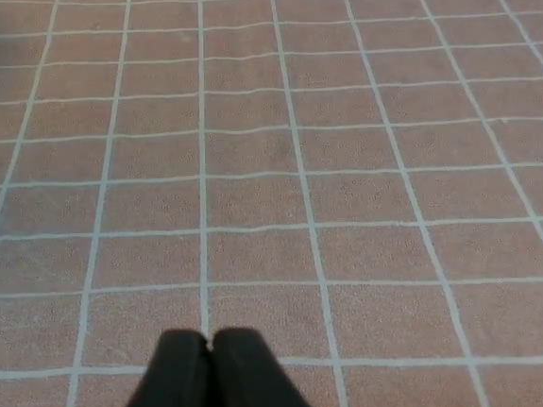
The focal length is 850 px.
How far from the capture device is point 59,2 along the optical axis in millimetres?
573

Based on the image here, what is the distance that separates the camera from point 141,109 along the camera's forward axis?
46.7 cm

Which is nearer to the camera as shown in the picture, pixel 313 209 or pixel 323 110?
pixel 313 209

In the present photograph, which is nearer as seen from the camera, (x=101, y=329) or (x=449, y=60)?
(x=101, y=329)

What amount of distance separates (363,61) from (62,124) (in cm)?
18.0

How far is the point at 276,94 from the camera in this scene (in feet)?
1.570

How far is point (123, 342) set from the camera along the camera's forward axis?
0.328 meters

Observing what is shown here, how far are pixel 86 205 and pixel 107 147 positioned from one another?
0.049 meters

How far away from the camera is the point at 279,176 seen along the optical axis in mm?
416

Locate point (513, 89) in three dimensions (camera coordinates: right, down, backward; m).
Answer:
(0.131, -0.063, -0.484)

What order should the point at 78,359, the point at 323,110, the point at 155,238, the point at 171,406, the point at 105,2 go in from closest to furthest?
the point at 171,406 < the point at 78,359 < the point at 155,238 < the point at 323,110 < the point at 105,2

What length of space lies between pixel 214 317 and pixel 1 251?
104 mm

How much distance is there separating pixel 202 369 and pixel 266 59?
0.423m

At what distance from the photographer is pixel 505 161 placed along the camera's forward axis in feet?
1.409

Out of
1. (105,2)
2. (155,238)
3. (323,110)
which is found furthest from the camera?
(105,2)

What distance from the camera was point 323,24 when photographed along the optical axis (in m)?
0.549

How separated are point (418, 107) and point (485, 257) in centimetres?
12.2

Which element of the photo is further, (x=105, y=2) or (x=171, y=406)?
(x=105, y=2)

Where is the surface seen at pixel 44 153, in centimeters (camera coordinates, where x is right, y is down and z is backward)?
(-11.7, -2.6, -43.2)

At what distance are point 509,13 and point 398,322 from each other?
0.295 m

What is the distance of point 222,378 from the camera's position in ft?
0.326

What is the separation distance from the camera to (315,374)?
318 millimetres

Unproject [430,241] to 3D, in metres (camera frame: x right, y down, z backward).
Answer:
(0.068, 0.016, -0.380)
